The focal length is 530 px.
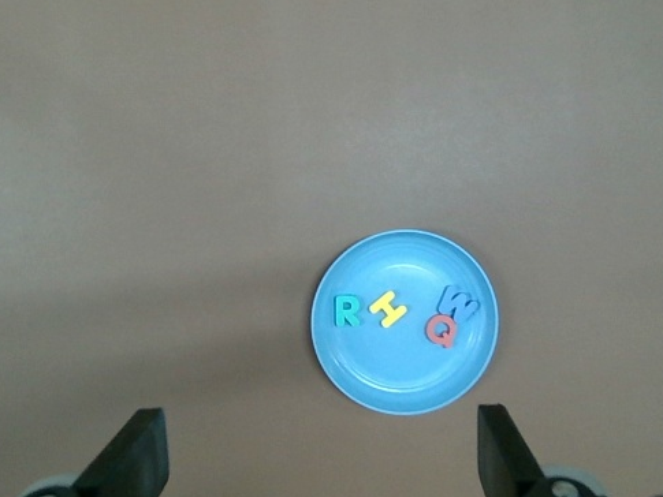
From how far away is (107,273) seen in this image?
58.2 centimetres

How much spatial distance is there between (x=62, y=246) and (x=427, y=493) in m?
0.483

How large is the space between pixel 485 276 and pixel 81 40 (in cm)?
49.6

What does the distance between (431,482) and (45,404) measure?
43.1cm

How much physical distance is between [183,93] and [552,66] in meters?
0.400

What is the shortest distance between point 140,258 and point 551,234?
0.448 metres

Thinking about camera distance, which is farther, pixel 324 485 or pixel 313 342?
pixel 324 485

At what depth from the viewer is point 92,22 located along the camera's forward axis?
559mm

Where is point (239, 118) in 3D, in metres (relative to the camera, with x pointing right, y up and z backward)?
(-0.098, 0.140, -0.566)

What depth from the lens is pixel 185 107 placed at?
0.565m

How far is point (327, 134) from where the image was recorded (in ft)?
1.855

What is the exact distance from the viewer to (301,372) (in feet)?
1.929

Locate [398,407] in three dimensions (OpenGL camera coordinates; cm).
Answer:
(7.2, -16.9, -56.7)

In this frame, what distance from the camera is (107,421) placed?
0.596 meters

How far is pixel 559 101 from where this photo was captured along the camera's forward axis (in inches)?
21.90

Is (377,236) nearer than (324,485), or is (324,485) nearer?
(377,236)

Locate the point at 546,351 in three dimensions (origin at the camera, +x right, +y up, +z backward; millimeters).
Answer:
(238, -114, -580)

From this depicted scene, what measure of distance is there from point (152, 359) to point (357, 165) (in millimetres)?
306

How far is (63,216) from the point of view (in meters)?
0.578

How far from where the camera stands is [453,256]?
1.847ft
